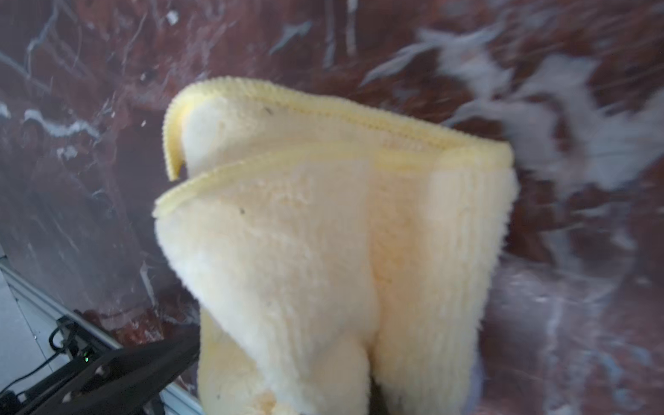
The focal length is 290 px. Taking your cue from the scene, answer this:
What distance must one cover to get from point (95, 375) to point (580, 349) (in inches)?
8.27

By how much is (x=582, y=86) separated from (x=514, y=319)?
0.247ft

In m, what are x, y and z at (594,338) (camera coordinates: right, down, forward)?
(0.088, 0.041, 0.093)

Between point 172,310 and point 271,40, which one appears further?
point 172,310

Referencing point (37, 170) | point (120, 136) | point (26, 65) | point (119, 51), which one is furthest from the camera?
point (37, 170)

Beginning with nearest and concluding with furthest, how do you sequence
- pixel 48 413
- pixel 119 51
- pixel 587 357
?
pixel 587 357 < pixel 48 413 < pixel 119 51

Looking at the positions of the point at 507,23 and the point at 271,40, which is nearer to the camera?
the point at 507,23

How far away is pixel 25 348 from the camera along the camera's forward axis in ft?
1.86

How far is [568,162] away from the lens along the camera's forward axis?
0.08m

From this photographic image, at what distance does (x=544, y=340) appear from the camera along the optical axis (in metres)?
0.10

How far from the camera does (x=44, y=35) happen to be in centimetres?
19.5

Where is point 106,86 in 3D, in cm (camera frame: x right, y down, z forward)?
(-13.7, -6.9, 18.0)

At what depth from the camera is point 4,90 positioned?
254mm

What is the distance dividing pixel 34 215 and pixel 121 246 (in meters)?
0.17

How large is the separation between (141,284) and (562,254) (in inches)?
11.52

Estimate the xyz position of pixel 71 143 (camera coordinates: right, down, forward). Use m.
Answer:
(-0.200, -0.046, 0.229)

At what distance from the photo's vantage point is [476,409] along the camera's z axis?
0.414ft

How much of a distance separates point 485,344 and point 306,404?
8.4 cm

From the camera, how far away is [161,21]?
0.14 meters

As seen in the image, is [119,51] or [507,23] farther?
[119,51]

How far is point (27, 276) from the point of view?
44.0 centimetres

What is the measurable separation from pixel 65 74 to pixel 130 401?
0.652ft

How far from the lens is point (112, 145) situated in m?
0.20
